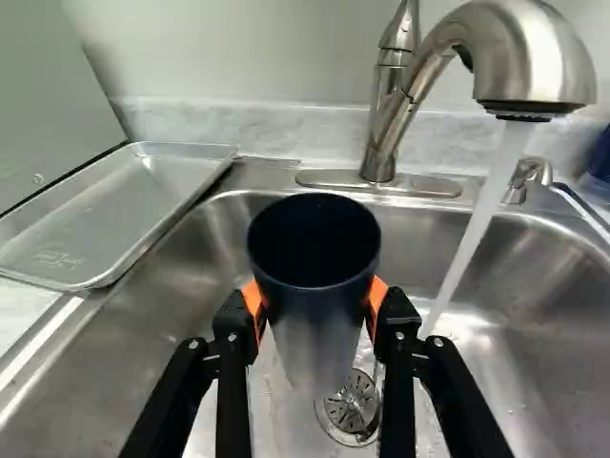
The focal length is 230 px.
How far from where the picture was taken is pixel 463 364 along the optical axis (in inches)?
4.27

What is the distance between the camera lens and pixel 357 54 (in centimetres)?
34.9

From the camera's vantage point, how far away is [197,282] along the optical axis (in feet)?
1.12

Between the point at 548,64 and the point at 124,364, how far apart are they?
1.330 ft

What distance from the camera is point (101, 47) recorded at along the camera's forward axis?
1.291ft

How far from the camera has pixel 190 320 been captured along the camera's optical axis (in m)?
0.33

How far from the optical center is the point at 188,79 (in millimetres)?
411

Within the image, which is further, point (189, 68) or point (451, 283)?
point (189, 68)

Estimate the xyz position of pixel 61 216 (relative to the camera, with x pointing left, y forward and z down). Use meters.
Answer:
(0.368, 0.323, -0.034)

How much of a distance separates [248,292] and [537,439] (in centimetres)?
42.1

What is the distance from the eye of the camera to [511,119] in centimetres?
11.4

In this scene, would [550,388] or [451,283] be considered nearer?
[451,283]

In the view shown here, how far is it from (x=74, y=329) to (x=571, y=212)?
0.61 meters

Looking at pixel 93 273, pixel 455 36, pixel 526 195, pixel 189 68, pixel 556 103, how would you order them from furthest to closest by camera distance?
pixel 189 68 > pixel 526 195 > pixel 93 273 > pixel 455 36 > pixel 556 103

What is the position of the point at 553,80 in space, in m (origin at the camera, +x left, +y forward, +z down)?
(-0.108, 0.098, -0.072)

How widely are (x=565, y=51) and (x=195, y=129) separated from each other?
50.5 cm

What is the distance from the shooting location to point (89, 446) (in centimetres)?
20.1
